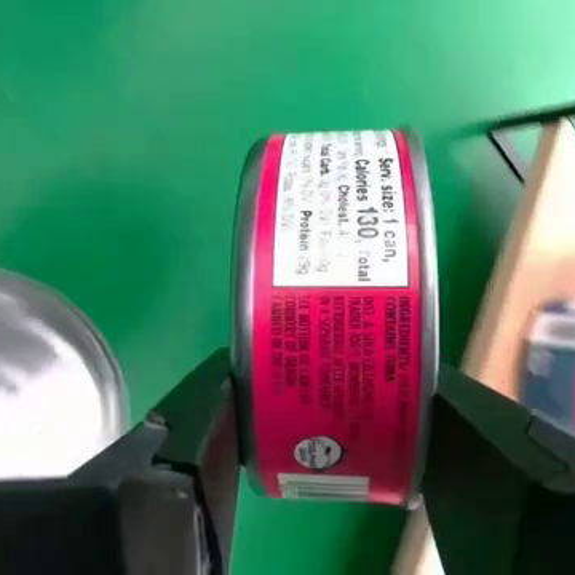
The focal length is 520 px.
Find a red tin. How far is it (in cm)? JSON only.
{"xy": [331, 312], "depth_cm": 8.5}
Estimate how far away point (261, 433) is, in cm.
9.0
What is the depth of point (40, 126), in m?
0.172
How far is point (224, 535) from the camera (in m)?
0.078
